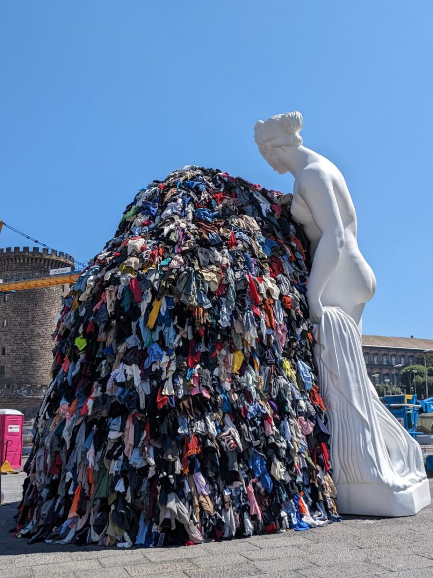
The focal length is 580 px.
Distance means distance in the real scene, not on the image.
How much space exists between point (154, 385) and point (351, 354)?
8.61 feet

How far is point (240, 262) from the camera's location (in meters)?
6.33

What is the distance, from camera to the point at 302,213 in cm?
759

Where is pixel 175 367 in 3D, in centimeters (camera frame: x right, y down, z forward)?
(-38, 74, 549)

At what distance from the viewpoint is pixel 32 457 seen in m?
6.21

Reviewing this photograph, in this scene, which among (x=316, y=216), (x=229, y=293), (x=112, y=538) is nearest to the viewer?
(x=112, y=538)

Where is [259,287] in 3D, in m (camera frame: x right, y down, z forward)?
(0.47, -0.01, 6.36)

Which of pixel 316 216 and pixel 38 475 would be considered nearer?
pixel 38 475

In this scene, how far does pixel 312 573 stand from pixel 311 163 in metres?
4.95

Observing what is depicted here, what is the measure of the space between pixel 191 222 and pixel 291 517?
326 centimetres

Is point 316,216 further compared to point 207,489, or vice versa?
point 316,216

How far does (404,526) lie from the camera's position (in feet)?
19.1

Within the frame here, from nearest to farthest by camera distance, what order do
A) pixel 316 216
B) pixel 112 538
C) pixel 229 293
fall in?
pixel 112 538
pixel 229 293
pixel 316 216

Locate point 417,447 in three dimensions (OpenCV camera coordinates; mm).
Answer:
(2462, 1933, 7098)

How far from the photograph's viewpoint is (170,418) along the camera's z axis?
5332 millimetres

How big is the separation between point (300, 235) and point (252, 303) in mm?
1916

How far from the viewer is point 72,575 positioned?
164 inches

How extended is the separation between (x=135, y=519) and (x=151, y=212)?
11.3ft

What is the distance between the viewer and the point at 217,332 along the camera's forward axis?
19.1ft

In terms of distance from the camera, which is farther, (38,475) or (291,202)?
(291,202)

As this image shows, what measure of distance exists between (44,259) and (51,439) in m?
54.6

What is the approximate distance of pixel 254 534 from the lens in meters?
5.50

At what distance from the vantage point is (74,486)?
5457mm
